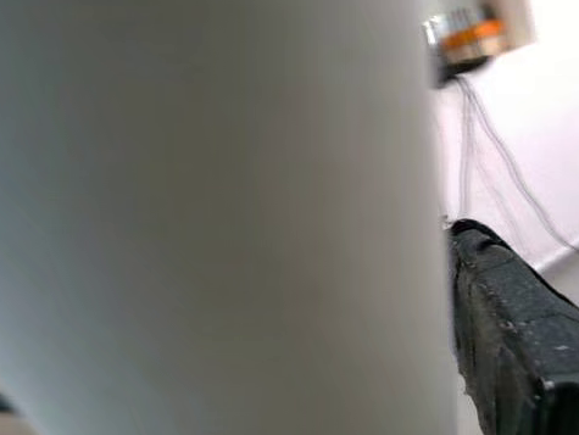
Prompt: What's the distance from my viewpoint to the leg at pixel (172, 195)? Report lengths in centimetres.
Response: 4.9 cm.

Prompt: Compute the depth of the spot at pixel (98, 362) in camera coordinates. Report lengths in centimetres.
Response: 5.3 cm.

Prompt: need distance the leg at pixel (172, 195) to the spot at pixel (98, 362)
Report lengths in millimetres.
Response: 20 mm.

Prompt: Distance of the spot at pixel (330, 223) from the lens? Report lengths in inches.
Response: 2.2 in.

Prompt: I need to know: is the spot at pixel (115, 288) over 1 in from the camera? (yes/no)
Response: Yes.

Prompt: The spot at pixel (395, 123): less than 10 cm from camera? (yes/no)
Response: Yes.

